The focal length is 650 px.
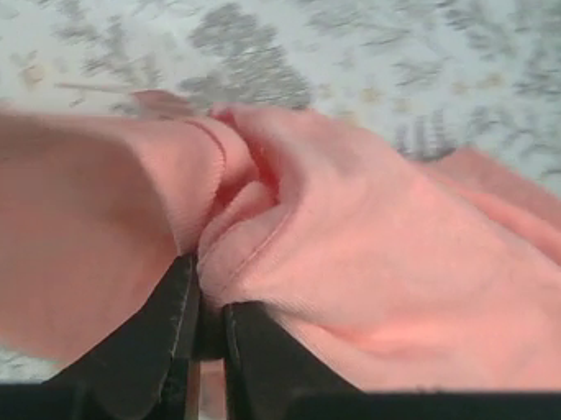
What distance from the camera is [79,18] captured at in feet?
1.026

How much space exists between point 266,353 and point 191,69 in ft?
0.925

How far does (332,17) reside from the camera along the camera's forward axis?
409mm

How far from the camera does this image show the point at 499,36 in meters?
0.507

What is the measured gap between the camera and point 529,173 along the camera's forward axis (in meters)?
0.538

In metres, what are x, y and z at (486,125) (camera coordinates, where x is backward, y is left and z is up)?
(-0.502, -0.154, 0.064)

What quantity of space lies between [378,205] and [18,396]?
5.47 inches

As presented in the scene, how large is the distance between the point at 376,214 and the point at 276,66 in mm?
236

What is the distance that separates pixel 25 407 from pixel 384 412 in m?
0.020

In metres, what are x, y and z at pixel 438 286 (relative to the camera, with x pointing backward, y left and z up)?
(-0.191, -0.045, -0.022)

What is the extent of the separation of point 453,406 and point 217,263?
0.109 meters

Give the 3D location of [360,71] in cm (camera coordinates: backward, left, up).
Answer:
(-42.5, -5.1, 9.0)

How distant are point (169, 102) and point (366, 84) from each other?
0.145m

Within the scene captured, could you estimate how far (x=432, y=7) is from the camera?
0.462 meters

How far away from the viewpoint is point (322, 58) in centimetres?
40.6

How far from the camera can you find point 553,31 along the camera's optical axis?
54.7 cm

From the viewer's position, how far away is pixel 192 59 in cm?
35.2

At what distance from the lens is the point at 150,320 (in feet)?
0.340
